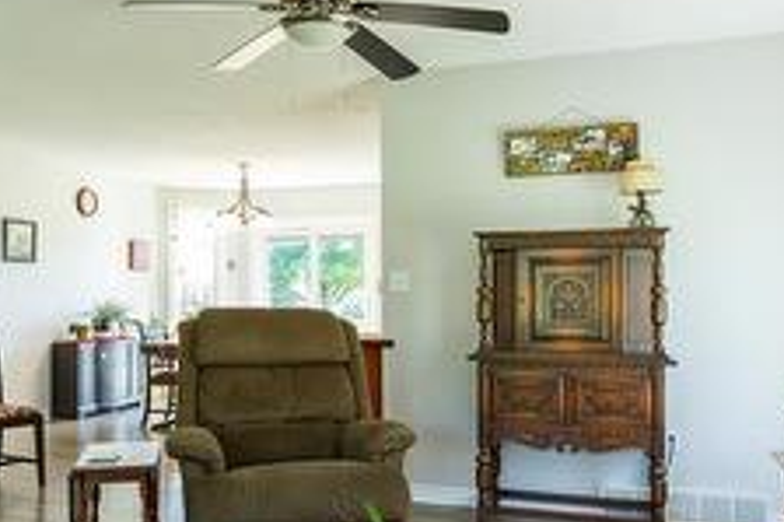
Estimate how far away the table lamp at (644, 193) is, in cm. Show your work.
Edge pixels: (641, 159), (641, 227)
Real size ≈ 31.4 cm
Size in pixels = 227 − 159 = 68 px
Focal length ≈ 850 px
Depth = focal length × real size / size in pixels = 850 × 31.4 / 68 = 392.5 cm
